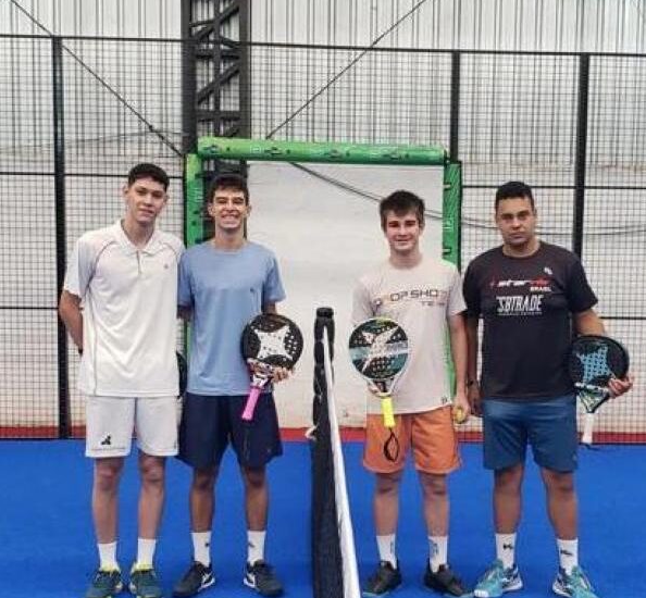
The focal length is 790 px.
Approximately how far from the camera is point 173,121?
20.1 ft

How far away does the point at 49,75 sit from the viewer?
6.01 metres

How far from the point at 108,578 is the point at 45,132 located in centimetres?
395

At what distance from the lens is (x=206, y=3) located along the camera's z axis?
6208 millimetres

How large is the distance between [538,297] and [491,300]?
18 cm

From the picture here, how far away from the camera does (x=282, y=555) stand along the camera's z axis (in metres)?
3.80

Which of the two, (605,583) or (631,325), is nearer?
(605,583)

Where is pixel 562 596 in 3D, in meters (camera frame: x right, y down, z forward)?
(1.00, 1.25, 3.32)

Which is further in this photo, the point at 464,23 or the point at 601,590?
the point at 464,23

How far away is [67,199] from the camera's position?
6128 mm

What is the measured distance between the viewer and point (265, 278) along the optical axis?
3231 millimetres

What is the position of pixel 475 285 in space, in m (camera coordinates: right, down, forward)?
(0.62, -0.06, 3.24)

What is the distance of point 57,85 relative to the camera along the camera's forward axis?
227 inches

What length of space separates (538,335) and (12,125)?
15.1 ft

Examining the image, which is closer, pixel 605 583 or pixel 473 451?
pixel 605 583

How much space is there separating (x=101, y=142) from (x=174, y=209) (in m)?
0.78

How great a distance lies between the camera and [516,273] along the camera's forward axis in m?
3.12

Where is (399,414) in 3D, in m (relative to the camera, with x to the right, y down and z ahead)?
(0.31, 0.47, 3.22)

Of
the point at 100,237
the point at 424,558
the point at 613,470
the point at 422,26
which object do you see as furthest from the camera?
the point at 422,26

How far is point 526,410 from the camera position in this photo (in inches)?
124

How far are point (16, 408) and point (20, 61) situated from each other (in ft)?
8.84

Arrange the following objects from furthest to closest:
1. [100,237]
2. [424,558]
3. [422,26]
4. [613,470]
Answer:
[422,26] > [613,470] > [424,558] > [100,237]

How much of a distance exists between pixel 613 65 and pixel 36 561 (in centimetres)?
538
